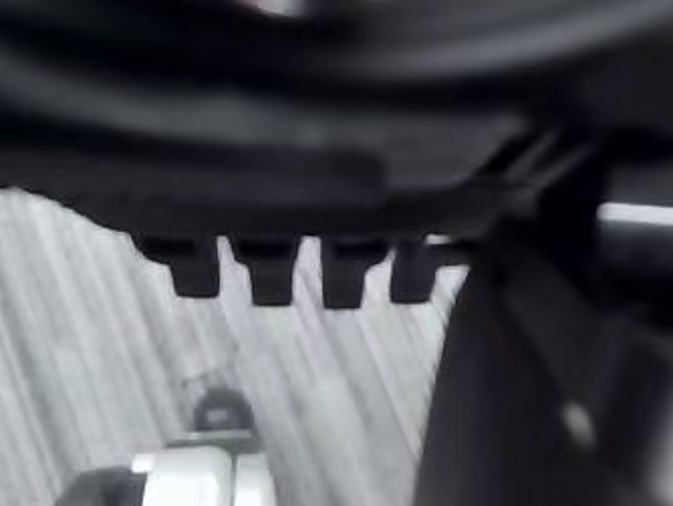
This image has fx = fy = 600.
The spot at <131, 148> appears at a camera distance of 0.045 metres.
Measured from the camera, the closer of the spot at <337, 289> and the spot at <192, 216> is the spot at <192, 216>.
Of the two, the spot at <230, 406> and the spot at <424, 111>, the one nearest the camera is the spot at <424, 111>.
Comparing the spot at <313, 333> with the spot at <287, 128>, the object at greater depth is the spot at <313, 333>.
